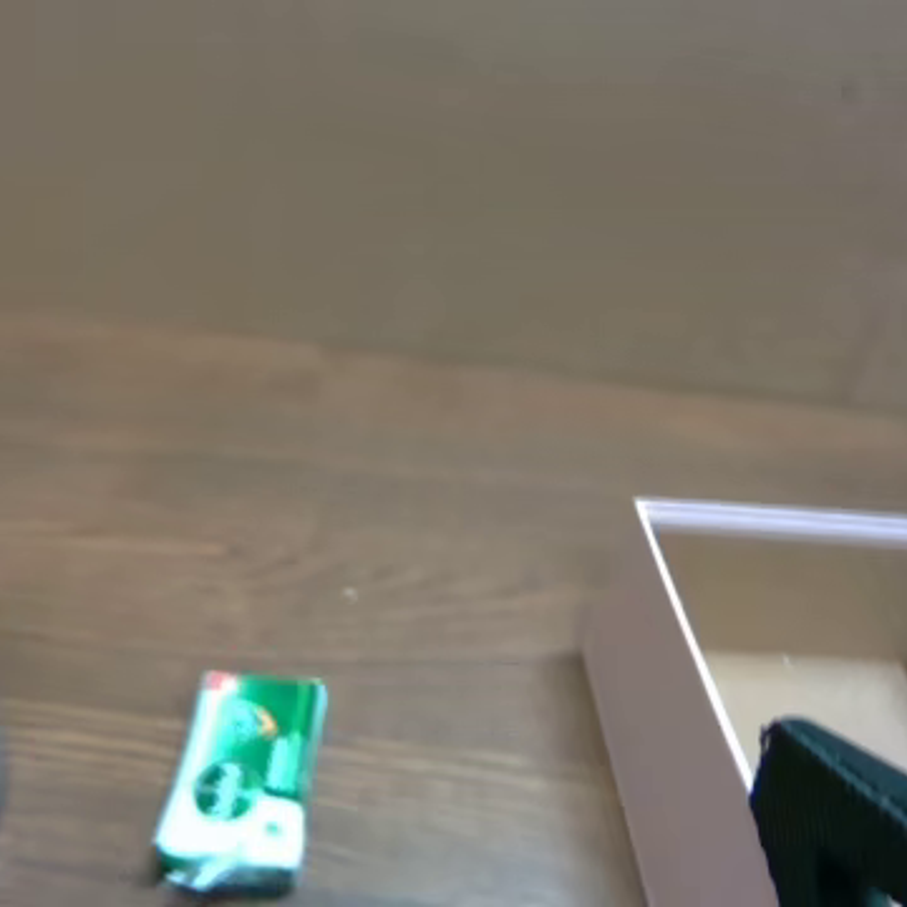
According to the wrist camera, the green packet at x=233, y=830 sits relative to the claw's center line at 190 mm down.
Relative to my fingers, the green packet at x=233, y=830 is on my left.
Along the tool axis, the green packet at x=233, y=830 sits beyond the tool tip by 143 mm.
